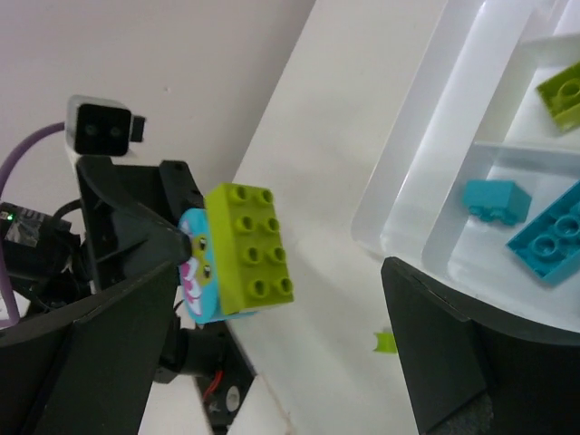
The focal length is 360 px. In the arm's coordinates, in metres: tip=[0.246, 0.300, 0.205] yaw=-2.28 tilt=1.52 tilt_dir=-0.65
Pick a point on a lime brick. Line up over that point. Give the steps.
Lime brick: pixel (249, 245)
Where the gripper would land: (491, 343)
Gap right in the picture ≈ -0.022 m
Gap up in the picture ≈ 0.019 m
Picture right, in the arm's axes = (cos(yaw), sin(yaw)) = (cos(-2.28), sin(-2.28)) = (-0.651, -0.759)
Picture up, in the arm's axes = (-sin(yaw), cos(yaw)) = (0.759, -0.651)
Move = gap right × picture right + gap up × picture up = -0.022 × (-0.651, -0.759) + 0.019 × (0.759, -0.651) = (0.029, 0.004) m
Target = tip + move = (0.246, 0.300) + (0.029, 0.004) = (0.275, 0.304) m
Length of the move = √(0.029² + 0.004²) = 0.029 m
Lined up before moving (within 0.02 m)? 0.029 ≥ 0.02, so no
